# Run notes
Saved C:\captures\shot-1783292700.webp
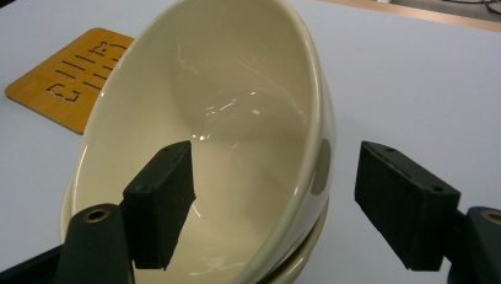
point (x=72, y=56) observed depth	12.9 inches
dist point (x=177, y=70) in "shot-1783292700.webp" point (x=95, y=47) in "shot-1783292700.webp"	9.9 inches
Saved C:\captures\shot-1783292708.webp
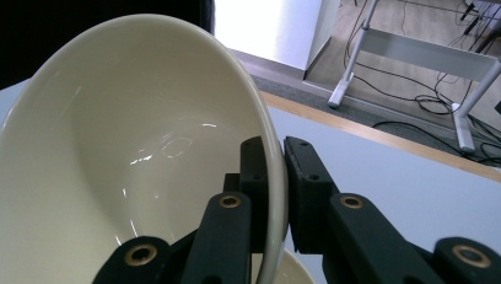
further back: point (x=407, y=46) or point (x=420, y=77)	point (x=420, y=77)
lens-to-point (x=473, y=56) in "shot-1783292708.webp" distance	60.8 inches
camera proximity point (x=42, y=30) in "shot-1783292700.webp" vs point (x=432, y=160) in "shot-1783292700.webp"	point (x=432, y=160) in "shot-1783292700.webp"
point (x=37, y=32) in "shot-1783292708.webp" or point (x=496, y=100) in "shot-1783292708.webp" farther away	point (x=496, y=100) in "shot-1783292708.webp"
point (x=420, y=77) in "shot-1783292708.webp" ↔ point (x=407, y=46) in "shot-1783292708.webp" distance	26.3 inches
